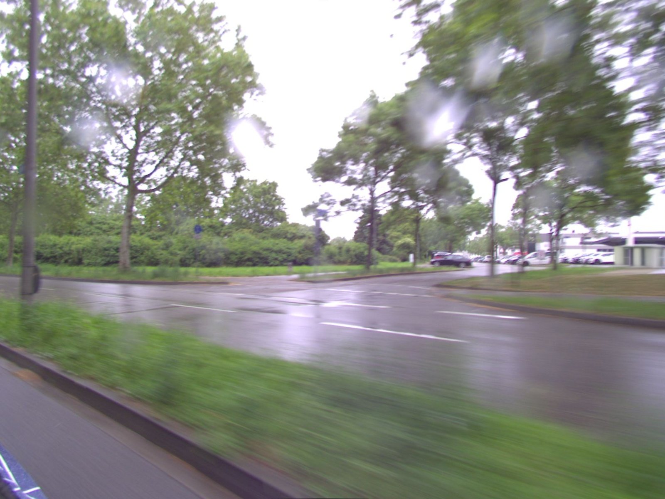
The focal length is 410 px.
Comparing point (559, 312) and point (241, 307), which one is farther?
point (241, 307)

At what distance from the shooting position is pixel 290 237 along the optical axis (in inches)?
1954

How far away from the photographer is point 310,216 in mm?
29707

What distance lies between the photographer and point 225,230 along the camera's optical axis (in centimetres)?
5342

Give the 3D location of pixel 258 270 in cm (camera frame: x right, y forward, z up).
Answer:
(-582, 3264, -160)

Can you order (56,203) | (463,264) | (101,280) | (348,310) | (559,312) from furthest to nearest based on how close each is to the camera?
1. (463,264)
2. (56,203)
3. (101,280)
4. (348,310)
5. (559,312)

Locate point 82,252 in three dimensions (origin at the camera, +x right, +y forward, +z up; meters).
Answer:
(-27.53, 45.24, -0.30)

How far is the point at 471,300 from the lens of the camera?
460 inches

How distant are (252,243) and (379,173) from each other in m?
17.3

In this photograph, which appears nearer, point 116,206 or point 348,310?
point 348,310

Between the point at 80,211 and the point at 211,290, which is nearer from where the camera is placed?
the point at 211,290

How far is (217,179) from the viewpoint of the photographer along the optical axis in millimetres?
22669

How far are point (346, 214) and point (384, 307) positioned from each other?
17.7 metres

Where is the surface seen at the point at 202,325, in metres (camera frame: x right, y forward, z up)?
(-8.80, 27.91, -4.98)

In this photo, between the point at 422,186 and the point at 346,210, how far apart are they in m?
5.56

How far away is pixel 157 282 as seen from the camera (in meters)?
20.2

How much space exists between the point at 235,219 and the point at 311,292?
133ft

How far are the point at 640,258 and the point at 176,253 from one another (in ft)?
133

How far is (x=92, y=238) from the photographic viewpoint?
4877 centimetres

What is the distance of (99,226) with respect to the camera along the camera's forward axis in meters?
55.5

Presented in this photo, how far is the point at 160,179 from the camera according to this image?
87.3 feet

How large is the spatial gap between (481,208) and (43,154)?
4499cm

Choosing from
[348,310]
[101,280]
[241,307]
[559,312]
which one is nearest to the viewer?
[559,312]
